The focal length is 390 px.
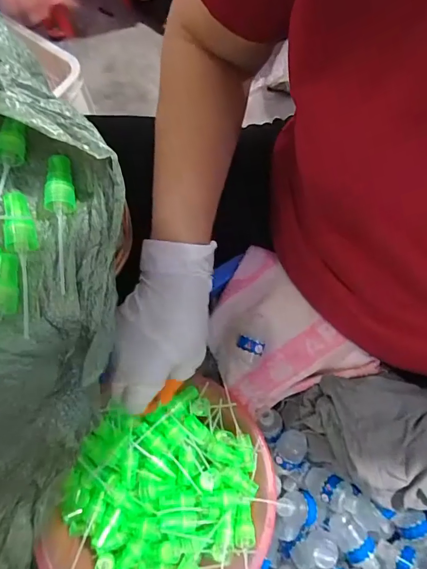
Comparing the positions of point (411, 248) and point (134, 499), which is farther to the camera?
point (134, 499)

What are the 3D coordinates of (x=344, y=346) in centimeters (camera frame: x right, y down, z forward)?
(13.7, 6.5, 40.6)

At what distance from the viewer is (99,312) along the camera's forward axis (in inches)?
9.70

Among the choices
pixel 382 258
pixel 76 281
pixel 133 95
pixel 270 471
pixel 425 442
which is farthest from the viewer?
pixel 133 95

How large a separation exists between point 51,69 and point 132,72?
444 millimetres

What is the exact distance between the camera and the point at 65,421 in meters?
0.305

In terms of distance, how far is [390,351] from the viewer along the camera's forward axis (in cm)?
37.2

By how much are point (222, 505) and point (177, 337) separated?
0.198 m

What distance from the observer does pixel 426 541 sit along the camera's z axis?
0.390m

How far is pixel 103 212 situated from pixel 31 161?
0.074 meters

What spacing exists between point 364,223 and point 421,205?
40 millimetres

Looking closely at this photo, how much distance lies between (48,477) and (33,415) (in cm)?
4.9

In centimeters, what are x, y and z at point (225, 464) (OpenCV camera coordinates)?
(1.3, 18.3, 39.4)

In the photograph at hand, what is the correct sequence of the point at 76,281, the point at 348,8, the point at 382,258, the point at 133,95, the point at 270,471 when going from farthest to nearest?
1. the point at 133,95
2. the point at 270,471
3. the point at 382,258
4. the point at 76,281
5. the point at 348,8

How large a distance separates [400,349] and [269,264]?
0.522 feet

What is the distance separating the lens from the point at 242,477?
1.286 feet

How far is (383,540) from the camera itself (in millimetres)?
404

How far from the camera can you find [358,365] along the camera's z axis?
0.407 meters

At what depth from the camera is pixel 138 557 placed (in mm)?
390

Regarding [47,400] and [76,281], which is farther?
[47,400]

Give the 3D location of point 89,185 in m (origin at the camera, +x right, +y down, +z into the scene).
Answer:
(-0.085, -0.068, 0.265)

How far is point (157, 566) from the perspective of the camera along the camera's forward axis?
1.270 ft

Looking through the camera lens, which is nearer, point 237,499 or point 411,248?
point 411,248
